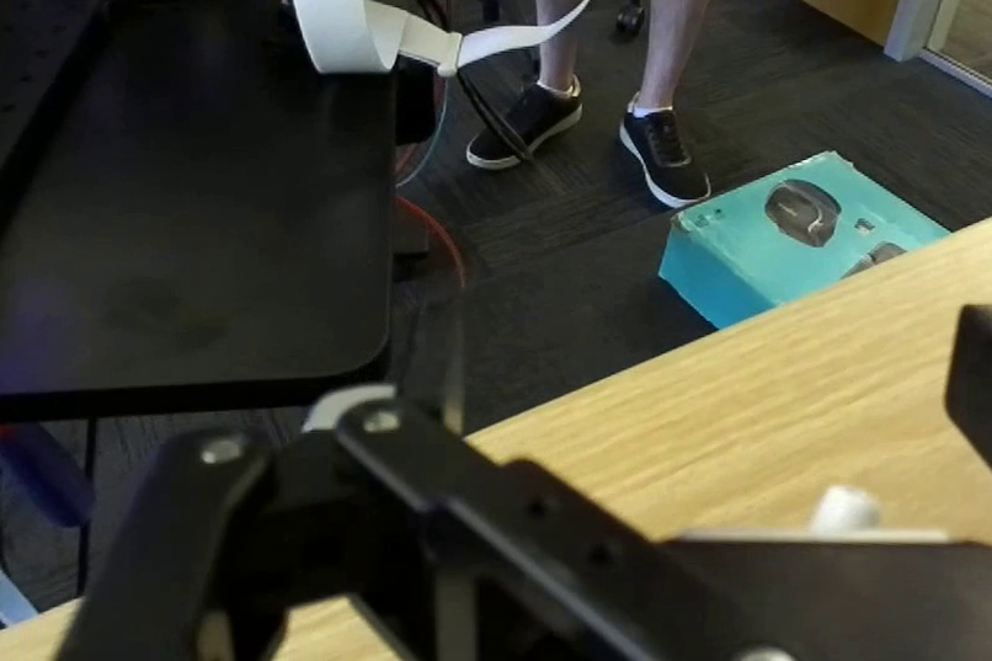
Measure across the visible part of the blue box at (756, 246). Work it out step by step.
Physical size ≈ 17.7 cm
Endpoints: (670, 283), (889, 192)
Size in the image = √((889 − 670)² + (283 − 192)²) = 237 px
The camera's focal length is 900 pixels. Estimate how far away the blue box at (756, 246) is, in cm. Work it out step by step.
Distance from the camera = focal length × physical size ÷ size in the image = 900 × 17.7 ÷ 237 = 67.2 cm
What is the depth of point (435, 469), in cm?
10.2
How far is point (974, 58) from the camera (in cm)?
198.6
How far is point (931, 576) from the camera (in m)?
0.090
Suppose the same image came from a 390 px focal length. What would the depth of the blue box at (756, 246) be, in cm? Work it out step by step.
Distance from the camera = focal length × physical size ÷ size in the image = 390 × 17.7 ÷ 237 = 29.1 cm
